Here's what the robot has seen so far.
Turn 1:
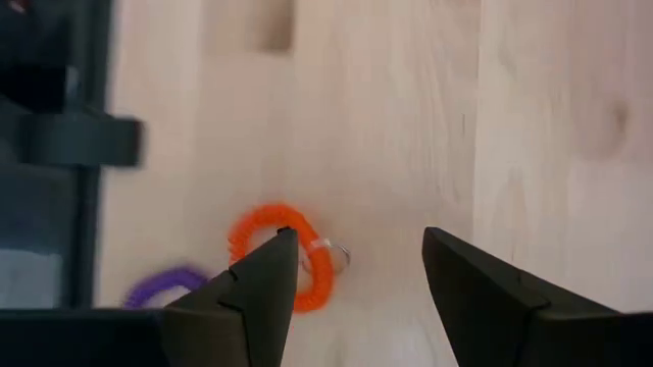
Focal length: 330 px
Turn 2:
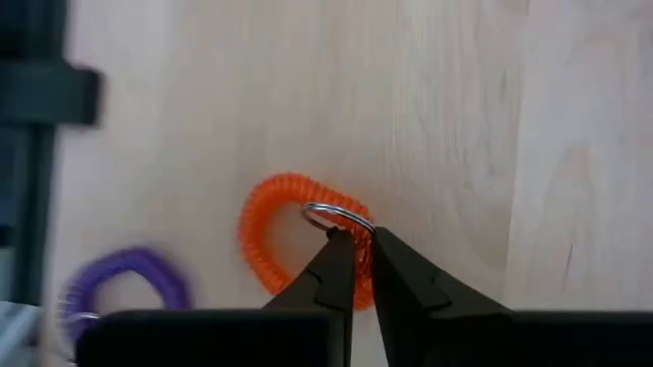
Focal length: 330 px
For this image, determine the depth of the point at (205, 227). 0.132 m
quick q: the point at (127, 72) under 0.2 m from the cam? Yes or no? yes
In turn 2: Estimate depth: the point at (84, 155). 0.139 m
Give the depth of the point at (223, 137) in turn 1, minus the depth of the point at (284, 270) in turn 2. 0.044 m
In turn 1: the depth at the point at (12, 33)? 0.170 m
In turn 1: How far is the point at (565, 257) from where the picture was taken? 0.166 m
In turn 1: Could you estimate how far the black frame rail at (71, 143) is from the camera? 0.166 m
